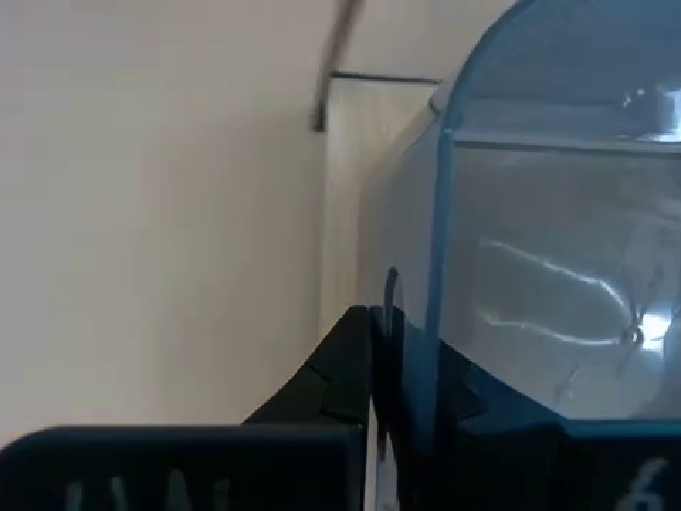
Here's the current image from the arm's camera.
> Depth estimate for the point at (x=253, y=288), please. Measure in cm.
I'd estimate 18.7 centimetres.
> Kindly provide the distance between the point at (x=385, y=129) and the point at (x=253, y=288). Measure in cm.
Close to 8.2 centimetres.
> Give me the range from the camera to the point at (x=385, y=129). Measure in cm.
Estimated at 18.2 centimetres.
